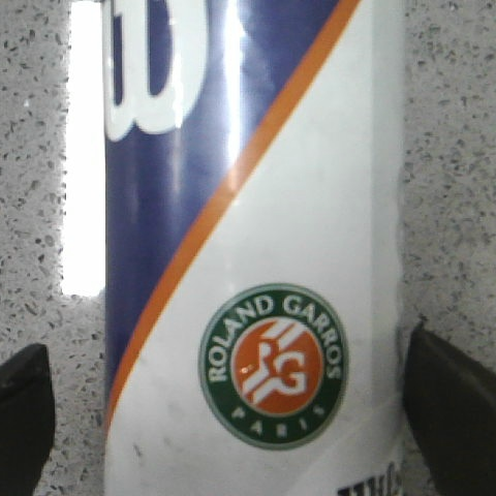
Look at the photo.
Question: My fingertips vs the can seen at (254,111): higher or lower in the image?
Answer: lower

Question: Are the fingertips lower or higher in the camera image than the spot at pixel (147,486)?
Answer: higher

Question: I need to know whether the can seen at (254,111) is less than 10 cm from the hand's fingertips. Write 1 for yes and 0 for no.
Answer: 1

